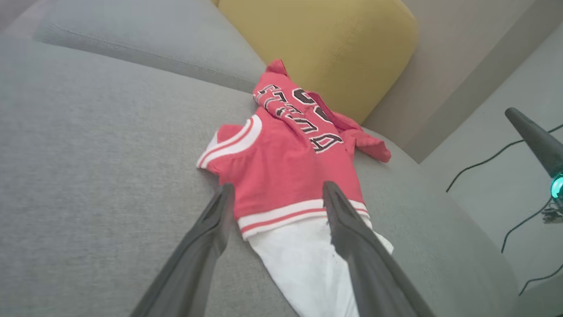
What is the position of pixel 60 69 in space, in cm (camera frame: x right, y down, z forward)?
(-23.6, -9.6, 22.8)

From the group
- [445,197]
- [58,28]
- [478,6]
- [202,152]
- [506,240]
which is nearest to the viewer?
[202,152]

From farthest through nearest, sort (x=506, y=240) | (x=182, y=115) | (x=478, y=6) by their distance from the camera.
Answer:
(x=506, y=240)
(x=478, y=6)
(x=182, y=115)

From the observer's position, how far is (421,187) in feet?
1.48

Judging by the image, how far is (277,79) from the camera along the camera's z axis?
1.266 feet

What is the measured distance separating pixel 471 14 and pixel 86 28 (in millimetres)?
938

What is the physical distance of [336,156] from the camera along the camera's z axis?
28.0 cm

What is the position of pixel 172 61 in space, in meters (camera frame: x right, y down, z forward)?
(-0.236, -0.209, 0.486)

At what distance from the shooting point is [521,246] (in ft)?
2.19

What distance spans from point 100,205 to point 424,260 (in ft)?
1.13

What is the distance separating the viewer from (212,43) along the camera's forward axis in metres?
0.59

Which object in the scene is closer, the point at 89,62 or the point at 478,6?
the point at 89,62

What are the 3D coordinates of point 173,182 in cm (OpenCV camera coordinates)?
(-8.8, 2.0, 18.1)

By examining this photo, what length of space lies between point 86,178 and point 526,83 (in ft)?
3.64

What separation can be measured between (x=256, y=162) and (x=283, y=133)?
0.06m

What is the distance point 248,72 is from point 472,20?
0.64 m

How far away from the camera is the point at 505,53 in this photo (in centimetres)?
62.9

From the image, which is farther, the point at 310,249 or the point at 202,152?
the point at 202,152

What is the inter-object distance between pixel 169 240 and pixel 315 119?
0.24 meters

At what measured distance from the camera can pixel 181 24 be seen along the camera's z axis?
57.7 cm

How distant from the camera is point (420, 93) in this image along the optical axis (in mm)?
726

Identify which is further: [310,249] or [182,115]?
[182,115]

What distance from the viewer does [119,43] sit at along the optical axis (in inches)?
16.84
